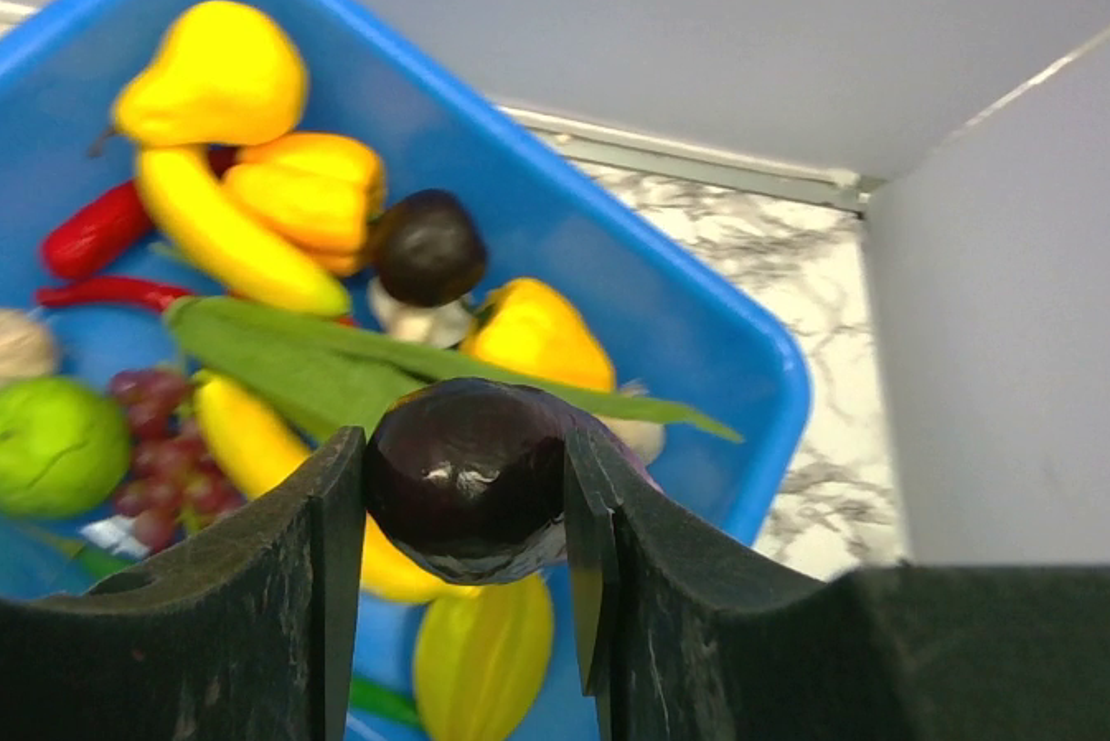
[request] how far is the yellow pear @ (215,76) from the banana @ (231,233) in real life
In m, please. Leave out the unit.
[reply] 0.073
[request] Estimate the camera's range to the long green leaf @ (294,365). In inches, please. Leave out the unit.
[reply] 13.1
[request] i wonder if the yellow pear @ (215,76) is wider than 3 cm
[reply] yes
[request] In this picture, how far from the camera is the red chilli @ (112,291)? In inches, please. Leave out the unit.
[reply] 15.0
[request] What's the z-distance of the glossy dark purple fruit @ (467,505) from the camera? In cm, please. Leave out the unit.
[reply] 13.0
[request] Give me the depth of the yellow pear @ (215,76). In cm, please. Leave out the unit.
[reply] 33.5
